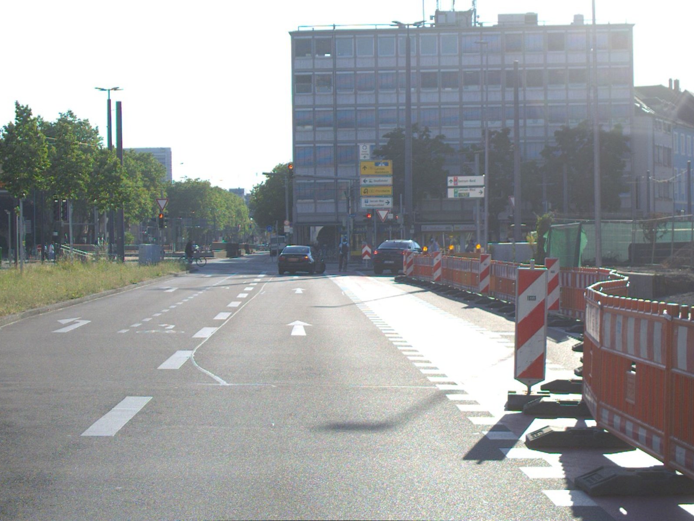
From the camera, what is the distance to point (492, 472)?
10.1 metres

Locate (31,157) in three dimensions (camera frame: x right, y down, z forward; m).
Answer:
(-9.50, -3.08, 44.50)

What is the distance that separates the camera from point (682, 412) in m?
8.95

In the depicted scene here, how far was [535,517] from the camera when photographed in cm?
838

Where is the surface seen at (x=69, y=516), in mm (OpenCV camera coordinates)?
(-1555, 1422, 8310)

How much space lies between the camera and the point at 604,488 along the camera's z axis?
8999 mm

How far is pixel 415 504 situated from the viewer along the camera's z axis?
875 cm

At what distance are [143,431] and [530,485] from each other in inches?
147

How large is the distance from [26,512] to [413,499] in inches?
89.9

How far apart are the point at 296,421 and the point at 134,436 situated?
5.44ft

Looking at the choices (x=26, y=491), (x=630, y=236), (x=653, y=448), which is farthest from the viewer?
(x=630, y=236)

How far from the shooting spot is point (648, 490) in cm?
876

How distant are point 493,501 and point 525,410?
186 inches

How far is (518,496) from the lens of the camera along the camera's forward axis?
29.8 feet

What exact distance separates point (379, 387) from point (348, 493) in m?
6.91

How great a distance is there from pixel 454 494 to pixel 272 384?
7.21 meters

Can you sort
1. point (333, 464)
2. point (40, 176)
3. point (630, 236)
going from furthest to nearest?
point (630, 236), point (40, 176), point (333, 464)

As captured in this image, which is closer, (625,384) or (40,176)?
(625,384)

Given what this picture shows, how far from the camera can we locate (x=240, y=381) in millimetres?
16414

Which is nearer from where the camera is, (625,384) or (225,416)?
(625,384)

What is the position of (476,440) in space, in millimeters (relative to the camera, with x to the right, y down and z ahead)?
(1024, 1413, 11790)

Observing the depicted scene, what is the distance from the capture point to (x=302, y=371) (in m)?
17.8

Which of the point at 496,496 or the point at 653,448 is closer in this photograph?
the point at 496,496
